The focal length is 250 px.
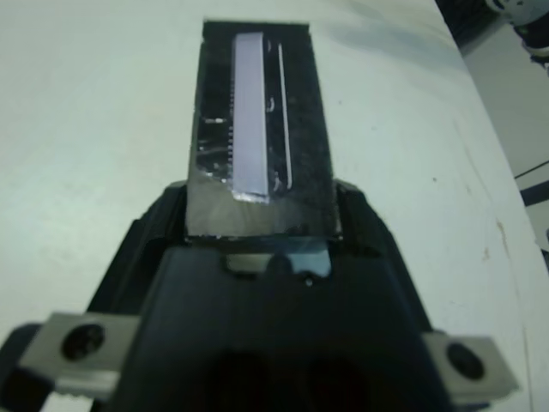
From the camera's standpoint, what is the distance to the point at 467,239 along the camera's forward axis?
178 mm

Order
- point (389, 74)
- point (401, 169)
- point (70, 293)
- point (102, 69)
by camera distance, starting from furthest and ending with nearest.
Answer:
point (389, 74) → point (401, 169) → point (102, 69) → point (70, 293)

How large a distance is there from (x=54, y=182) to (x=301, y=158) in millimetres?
114

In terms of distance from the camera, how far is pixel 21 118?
12.7 centimetres

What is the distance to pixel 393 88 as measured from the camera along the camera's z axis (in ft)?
0.78

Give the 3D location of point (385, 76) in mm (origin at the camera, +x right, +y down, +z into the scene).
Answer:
(121, -125, 242)

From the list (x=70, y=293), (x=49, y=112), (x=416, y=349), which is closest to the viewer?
(x=416, y=349)

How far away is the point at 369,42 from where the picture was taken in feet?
0.86

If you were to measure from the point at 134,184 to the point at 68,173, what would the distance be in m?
0.03

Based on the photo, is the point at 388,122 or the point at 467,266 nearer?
the point at 467,266

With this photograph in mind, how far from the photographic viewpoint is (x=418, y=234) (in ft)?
0.54

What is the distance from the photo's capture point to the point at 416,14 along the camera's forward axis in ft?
1.12

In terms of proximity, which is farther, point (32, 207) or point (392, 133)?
point (392, 133)

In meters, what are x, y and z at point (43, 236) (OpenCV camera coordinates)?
(-0.092, 0.012, 0.107)

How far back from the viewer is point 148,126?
14.5 cm

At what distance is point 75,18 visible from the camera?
168mm

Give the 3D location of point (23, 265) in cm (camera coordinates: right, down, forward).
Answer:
(-9.5, 2.4, 10.0)

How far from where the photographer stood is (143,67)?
16.4 centimetres

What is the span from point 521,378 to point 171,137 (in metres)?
0.25

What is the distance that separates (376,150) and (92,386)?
20.2 centimetres

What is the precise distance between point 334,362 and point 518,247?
240mm

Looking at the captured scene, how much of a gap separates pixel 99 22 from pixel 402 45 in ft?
0.97

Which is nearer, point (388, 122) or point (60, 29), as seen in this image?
point (60, 29)
